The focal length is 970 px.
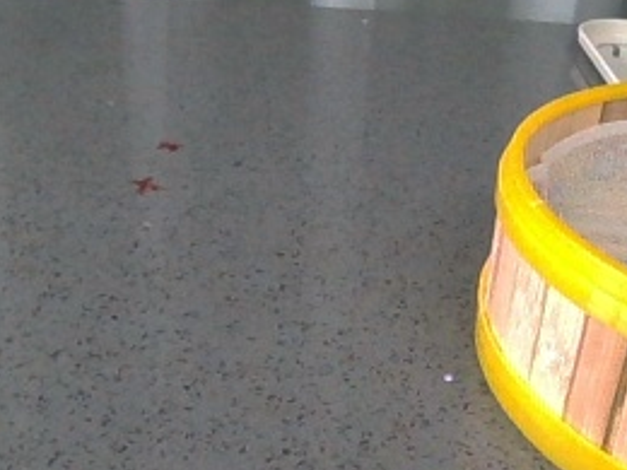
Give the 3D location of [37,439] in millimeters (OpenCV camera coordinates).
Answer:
(-81, 60, 279)

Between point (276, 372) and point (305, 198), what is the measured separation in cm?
13.8

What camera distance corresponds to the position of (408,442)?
11.20 inches

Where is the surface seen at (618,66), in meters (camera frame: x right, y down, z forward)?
(0.205, -0.112, 0.657)

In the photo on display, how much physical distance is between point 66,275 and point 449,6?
0.488 metres

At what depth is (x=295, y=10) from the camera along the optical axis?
29.01 inches

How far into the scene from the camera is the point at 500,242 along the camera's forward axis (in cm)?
30.5

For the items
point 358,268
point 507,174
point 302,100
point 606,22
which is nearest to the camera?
point 507,174

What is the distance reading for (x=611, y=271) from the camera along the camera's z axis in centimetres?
25.1

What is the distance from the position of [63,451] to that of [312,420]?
74mm

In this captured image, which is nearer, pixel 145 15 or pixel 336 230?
pixel 336 230

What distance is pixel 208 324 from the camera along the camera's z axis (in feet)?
1.117

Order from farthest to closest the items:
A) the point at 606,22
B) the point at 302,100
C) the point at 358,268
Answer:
the point at 606,22 → the point at 302,100 → the point at 358,268

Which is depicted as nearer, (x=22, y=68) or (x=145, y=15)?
(x=22, y=68)

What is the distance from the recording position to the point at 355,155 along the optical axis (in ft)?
1.592

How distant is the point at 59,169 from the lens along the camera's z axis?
45.5 cm

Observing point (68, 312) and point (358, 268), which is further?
point (358, 268)

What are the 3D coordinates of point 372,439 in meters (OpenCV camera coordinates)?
(0.018, 0.062, 0.285)

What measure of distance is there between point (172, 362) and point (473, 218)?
0.168m

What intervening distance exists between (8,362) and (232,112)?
253mm

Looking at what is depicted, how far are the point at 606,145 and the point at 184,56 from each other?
323mm

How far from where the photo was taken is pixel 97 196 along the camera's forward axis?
1.418ft

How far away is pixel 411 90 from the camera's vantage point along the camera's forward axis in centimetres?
58.6
